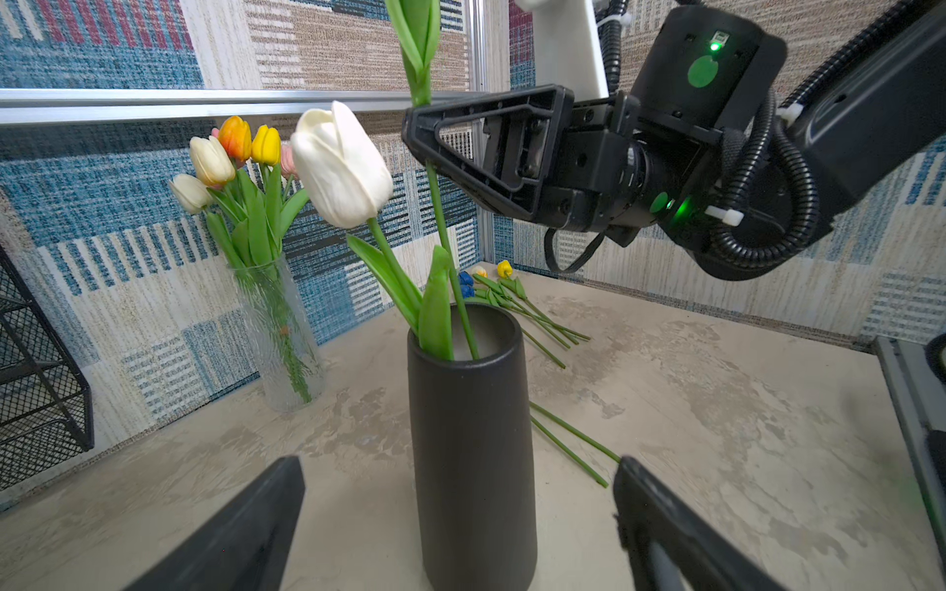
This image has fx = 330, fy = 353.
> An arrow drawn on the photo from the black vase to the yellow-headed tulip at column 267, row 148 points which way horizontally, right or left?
left
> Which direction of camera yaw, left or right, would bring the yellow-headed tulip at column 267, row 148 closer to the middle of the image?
left
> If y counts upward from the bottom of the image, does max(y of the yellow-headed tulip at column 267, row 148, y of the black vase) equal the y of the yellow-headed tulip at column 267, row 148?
yes
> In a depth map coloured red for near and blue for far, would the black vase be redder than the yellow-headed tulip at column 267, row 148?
yes
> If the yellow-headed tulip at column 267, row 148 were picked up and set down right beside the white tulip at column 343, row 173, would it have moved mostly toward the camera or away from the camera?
toward the camera
